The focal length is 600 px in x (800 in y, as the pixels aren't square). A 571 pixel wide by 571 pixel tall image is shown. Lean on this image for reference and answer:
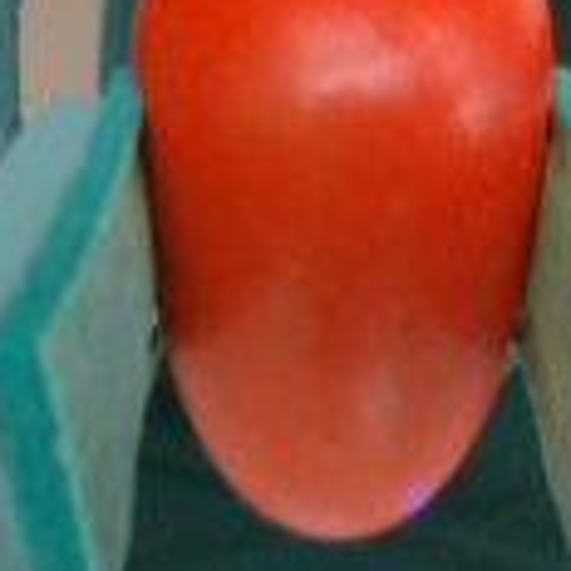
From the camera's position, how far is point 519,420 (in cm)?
27.0

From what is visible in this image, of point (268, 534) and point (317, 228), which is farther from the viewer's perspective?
point (268, 534)

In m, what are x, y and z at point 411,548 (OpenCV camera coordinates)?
(0.062, 0.098, 0.299)

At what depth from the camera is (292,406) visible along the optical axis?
6.9 centimetres

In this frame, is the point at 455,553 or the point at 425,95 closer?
the point at 425,95

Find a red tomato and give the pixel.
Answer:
(332, 219)

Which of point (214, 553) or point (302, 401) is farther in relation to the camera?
point (214, 553)

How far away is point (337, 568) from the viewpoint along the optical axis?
0.307 meters

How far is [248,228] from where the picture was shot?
0.063 meters

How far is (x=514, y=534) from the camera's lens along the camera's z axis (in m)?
0.295

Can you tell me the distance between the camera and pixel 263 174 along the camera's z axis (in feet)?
0.197

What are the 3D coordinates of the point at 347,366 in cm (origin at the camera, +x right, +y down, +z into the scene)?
(0.7, 0.7, 6.7)

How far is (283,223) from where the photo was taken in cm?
6.2

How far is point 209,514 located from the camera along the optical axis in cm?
29.6
